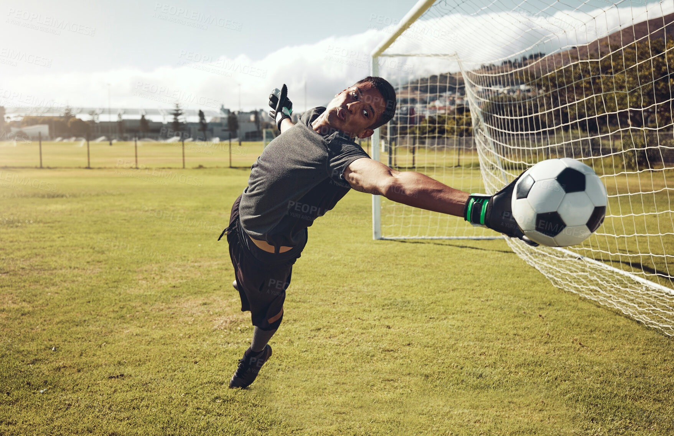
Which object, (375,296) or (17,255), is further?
(17,255)

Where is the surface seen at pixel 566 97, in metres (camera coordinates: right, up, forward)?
(2.81, 1.48, 5.17)

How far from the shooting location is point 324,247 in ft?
23.7

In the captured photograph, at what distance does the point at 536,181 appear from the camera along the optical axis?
1493mm

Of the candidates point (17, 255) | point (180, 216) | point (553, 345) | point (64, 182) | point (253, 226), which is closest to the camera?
point (253, 226)

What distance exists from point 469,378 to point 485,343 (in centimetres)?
70

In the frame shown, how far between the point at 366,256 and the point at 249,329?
3.02 metres

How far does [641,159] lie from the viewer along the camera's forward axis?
11.1 meters

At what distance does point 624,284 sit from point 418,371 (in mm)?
3908

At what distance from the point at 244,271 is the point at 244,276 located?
1.5 inches

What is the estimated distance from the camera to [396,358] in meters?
3.49

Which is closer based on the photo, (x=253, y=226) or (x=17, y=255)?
(x=253, y=226)

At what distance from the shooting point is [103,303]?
15.2 ft

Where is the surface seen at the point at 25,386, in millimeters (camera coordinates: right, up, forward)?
(-2208, -1195, 2988)

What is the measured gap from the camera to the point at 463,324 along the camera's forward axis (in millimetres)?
4176

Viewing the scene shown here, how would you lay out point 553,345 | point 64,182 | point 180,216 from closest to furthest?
point 553,345 → point 180,216 → point 64,182

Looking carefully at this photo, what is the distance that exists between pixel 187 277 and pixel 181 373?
259cm

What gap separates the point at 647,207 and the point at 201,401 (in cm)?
1271

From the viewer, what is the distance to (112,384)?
3.05m

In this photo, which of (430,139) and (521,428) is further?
(430,139)

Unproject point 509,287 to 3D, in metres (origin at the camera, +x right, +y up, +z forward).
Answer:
(2.18, -0.88, 5.34)

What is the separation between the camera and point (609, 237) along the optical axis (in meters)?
8.32

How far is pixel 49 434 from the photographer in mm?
2510
